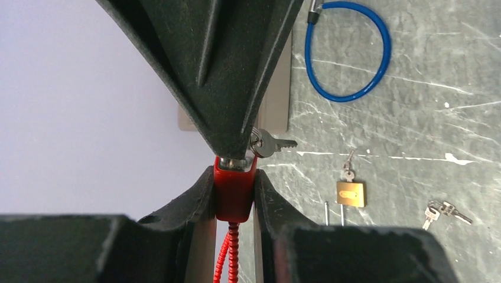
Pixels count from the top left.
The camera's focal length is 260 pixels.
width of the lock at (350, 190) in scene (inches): 2
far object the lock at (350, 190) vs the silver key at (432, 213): lock
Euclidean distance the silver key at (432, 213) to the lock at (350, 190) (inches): 5
